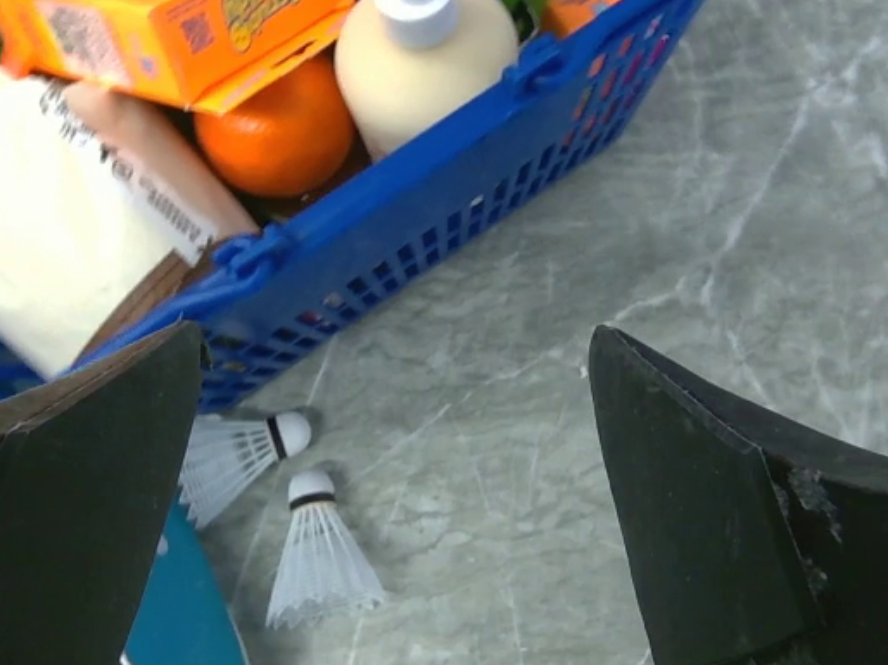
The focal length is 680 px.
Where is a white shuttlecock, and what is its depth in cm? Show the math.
Pixel: (323, 576)
Edges: (294, 477), (327, 613)
Size in the image = √((327 − 294)² + (613 − 477)²) = 140 px
Real size ≈ 7.5 cm
Distance from the camera = focal length × real size ÷ size in the image = 680 × 7.5 ÷ 140 = 36.4 cm
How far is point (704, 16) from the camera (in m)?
0.476
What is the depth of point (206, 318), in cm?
23.9
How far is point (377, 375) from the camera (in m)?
0.426
